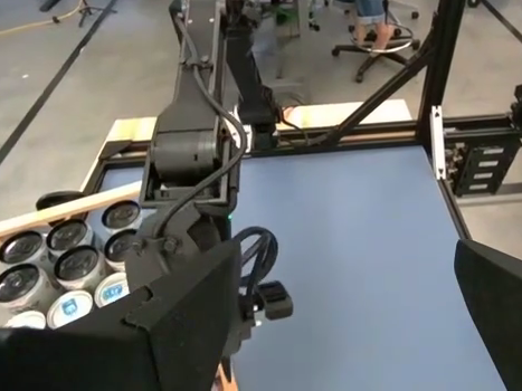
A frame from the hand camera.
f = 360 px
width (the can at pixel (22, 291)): 0.074 metres
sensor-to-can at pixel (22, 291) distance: 0.442 metres
